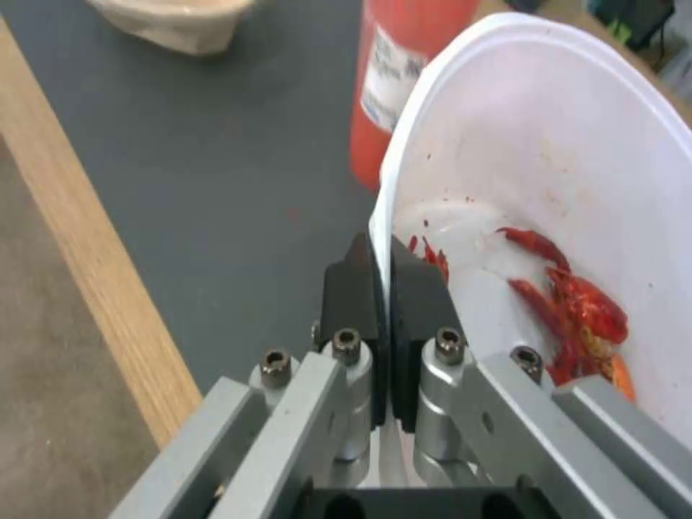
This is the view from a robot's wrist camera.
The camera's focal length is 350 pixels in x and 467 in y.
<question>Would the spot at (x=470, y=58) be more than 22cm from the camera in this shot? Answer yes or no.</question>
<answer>no</answer>
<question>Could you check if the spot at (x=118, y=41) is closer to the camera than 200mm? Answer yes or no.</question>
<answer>no</answer>
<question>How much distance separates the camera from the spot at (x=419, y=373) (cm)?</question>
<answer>9.4</answer>
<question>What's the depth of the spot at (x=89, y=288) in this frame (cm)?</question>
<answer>26.7</answer>
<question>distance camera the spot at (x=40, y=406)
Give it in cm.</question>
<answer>91.2</answer>
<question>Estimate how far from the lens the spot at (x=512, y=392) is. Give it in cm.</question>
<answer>7.0</answer>
